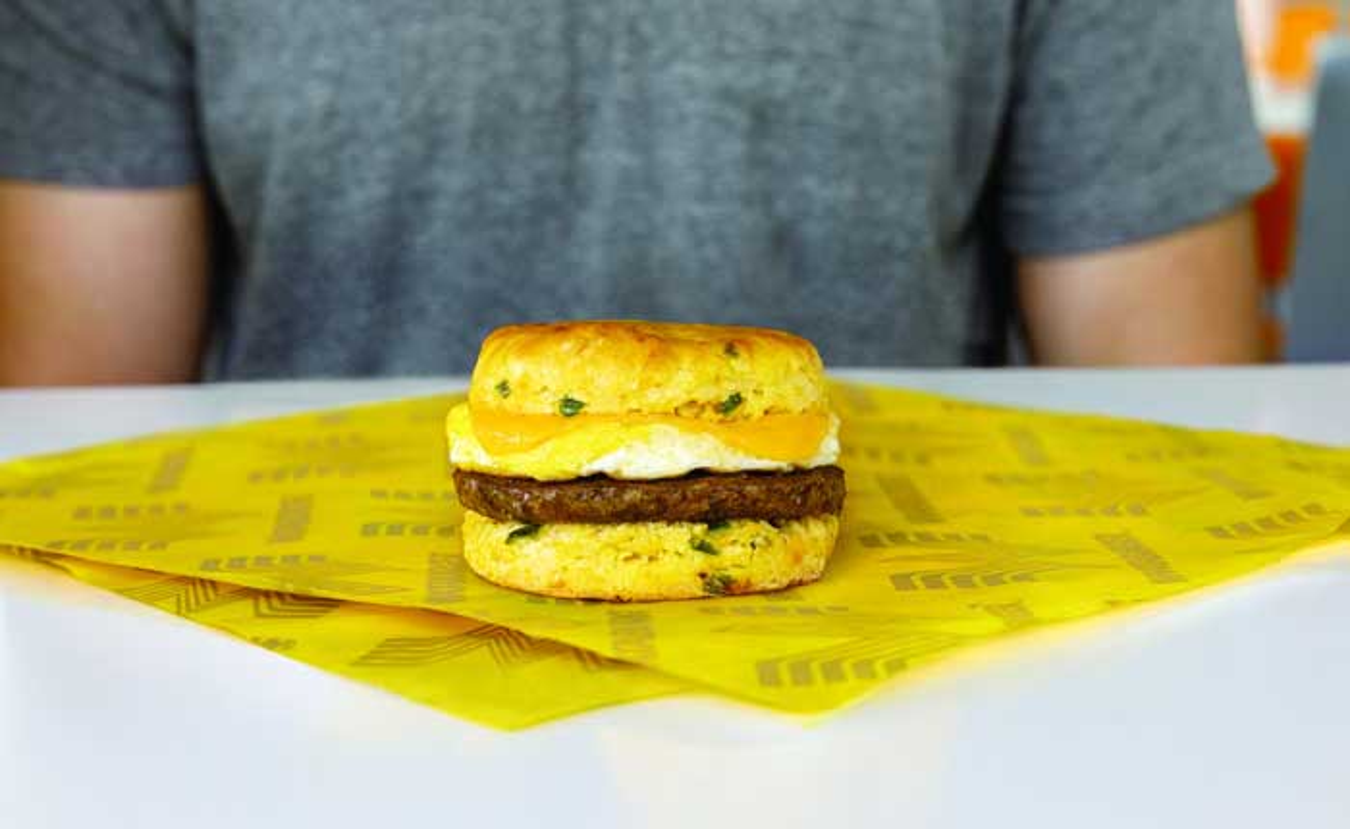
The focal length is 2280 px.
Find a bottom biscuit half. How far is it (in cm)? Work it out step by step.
Location: (648, 558)
Opposite edges: (467, 558), (834, 546)
Size in the image = √((834 - 467)² + (558 - 546)²) = 367 px
True size ≈ 9.1 cm
Depth = focal length × true size / size in the image = 2280 × 9.1 / 367 = 56.5 cm
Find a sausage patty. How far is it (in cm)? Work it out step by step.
Location: (656, 498)
Opposite edges: (459, 498), (841, 494)
Size in the image = √((841 - 459)² + (498 - 494)²) = 382 px
True size ≈ 9.6 cm
Depth = focal length × true size / size in the image = 2280 × 9.6 / 382 = 57.3 cm
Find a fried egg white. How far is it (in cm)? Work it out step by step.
Location: (620, 454)
Opposite edges: (450, 450), (836, 454)
Size in the image = √((836 - 450)² + (454 - 450)²) = 386 px
True size ≈ 9.6 cm
Depth = focal length × true size / size in the image = 2280 × 9.6 / 386 = 56.7 cm
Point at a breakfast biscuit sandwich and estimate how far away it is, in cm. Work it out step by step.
Location: (648, 461)
Opposite edges: (452, 454), (841, 473)
Size in the image = √((841 - 452)² + (473 - 454)²) = 389 px
True size ≈ 9.7 cm
Depth = focal length × true size / size in the image = 2280 × 9.7 / 389 = 56.9 cm
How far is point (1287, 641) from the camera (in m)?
0.532
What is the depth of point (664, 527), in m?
0.570
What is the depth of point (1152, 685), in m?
0.506
